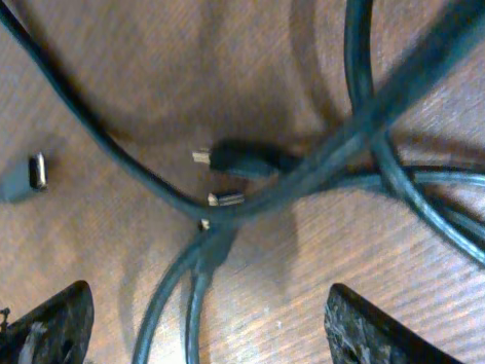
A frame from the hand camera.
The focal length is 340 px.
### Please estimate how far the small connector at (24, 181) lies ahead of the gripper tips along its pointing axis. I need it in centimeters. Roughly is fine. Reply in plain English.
Moving straight along its axis, the tool tip reaches the level of the small connector at (24, 181) after 6 cm.

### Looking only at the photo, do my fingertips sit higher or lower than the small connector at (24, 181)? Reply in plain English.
In the photo, the fingertips appear lower than the small connector at (24, 181).

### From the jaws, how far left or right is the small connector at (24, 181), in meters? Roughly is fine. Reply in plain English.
The lateral offset of the small connector at (24, 181) from the gripper fingertips is 0.08 m to the left.

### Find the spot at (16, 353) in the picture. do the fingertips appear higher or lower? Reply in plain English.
The fingertips are higher in the picture.

